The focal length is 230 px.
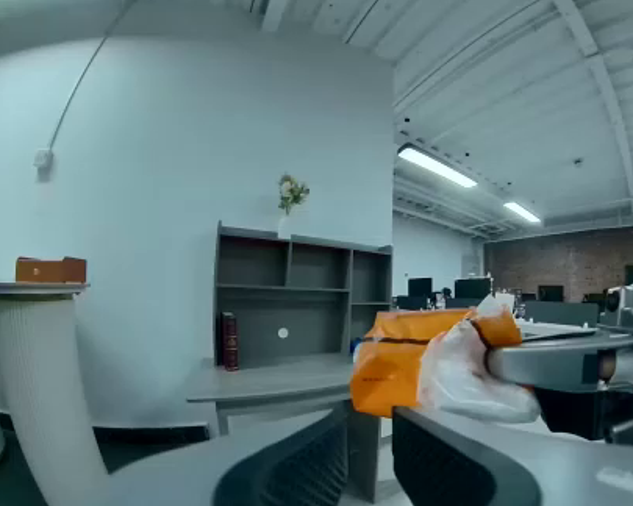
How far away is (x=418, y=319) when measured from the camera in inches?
6.75

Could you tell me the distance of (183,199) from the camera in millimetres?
1101

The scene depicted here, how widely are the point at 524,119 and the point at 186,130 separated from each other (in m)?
3.011

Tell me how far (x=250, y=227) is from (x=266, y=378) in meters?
0.712

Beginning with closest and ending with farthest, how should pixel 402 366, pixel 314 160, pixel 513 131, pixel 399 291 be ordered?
pixel 402 366, pixel 314 160, pixel 513 131, pixel 399 291

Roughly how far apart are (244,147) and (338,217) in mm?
622

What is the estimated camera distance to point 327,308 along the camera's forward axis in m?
1.236

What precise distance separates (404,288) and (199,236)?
3791 mm

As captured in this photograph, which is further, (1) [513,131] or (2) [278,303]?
(1) [513,131]

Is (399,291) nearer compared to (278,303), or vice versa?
(278,303)

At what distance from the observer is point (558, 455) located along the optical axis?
2.5 centimetres

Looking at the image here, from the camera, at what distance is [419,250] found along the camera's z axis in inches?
172.72

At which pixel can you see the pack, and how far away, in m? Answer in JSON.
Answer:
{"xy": [411, 361], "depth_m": 0.152}

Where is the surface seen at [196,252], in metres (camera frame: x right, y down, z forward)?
(-0.559, -0.016, 1.086)

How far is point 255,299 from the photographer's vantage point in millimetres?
1127

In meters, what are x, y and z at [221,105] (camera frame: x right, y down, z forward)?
(-0.530, -0.805, 1.217)

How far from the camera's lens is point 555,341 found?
103 mm

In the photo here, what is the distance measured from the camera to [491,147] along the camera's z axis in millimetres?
2441
